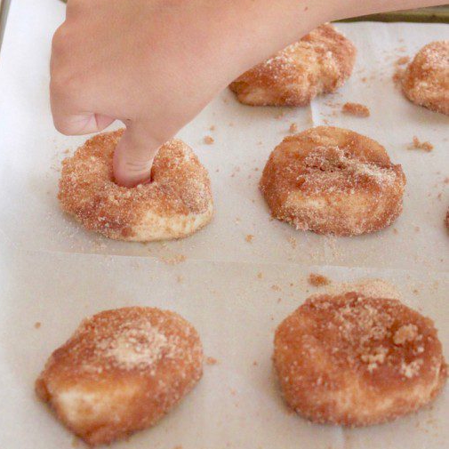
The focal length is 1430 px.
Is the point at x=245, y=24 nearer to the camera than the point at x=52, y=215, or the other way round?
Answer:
the point at x=245, y=24
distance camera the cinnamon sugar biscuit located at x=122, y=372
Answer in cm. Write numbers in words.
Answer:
sixty-four centimetres
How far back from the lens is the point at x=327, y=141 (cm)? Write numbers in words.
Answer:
seventy-four centimetres
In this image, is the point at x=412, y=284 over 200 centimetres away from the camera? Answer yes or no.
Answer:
no
